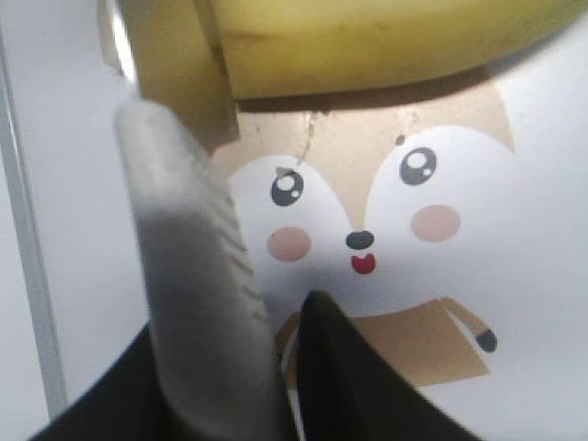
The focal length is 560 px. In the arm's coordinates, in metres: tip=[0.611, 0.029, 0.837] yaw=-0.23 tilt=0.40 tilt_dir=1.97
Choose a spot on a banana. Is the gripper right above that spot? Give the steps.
Banana: pixel (300, 34)
Spot straight below the gripper: (248, 343)
Offset right in the picture ≈ 0.008 m
Offset up in the picture ≈ 0.071 m
Picture right, in the arm's axes = (cos(yaw), sin(yaw)) = (cos(-0.23), sin(-0.23)) = (0.974, -0.228)
Picture up, in the arm's axes = (-sin(yaw), cos(yaw)) = (0.228, 0.974)
Move = offset right · picture right + offset up · picture up = 0.008 · (0.974, -0.228) + 0.071 · (0.228, 0.974) = (0.024, 0.067) m
Target = tip + move = (0.611, 0.029) + (0.024, 0.067) = (0.635, 0.096) m
Length of the move = √(0.024² + 0.067²) = 0.071 m
Lined up (within 0.02 m)? 0.071 ≥ 0.02, so no
